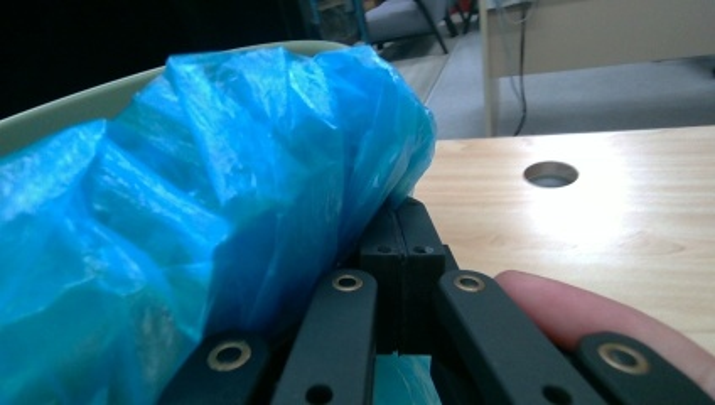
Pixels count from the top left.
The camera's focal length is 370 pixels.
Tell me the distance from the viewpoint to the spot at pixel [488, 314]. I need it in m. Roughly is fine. 0.06
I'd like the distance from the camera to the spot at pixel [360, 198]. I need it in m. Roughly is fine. 0.09
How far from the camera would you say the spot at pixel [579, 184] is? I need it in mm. 348
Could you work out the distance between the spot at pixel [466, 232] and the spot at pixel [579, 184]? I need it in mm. 122
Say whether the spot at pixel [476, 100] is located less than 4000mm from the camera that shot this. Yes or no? yes
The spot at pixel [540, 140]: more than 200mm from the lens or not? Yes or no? yes
